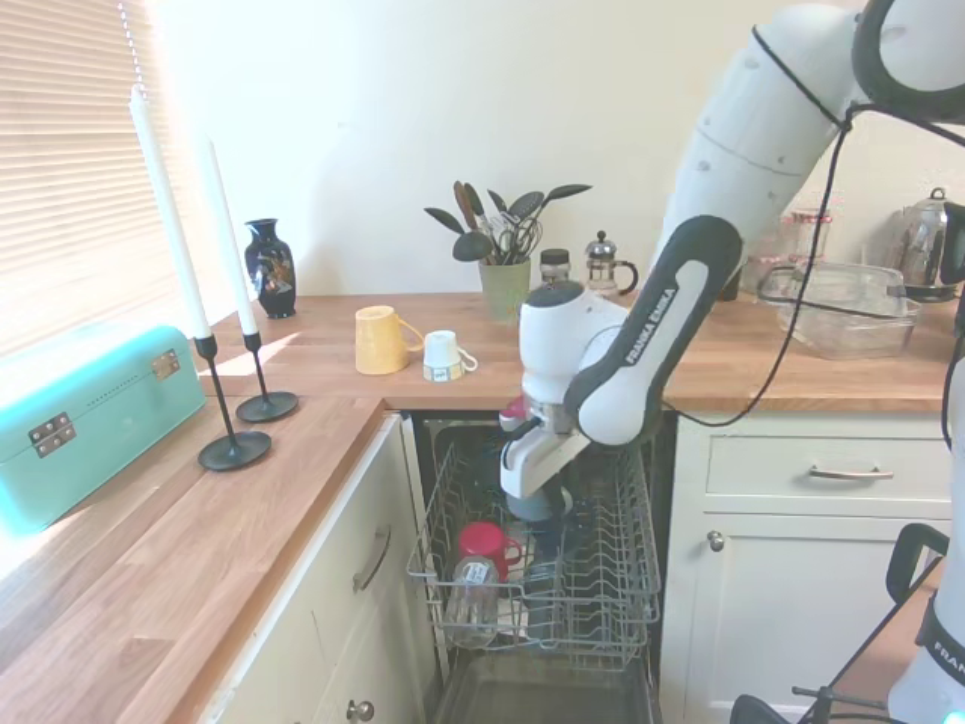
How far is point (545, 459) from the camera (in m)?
0.771
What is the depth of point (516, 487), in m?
0.751
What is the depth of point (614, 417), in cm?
60.7
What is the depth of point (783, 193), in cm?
53.2
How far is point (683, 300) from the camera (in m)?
0.552
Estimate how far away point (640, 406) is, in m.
0.599
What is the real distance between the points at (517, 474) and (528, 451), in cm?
3.1
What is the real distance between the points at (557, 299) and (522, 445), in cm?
18.9
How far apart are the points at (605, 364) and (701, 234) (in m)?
0.156
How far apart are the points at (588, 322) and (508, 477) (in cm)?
22.1
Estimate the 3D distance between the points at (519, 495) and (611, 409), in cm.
21.0
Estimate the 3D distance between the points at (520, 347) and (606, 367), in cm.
14.3
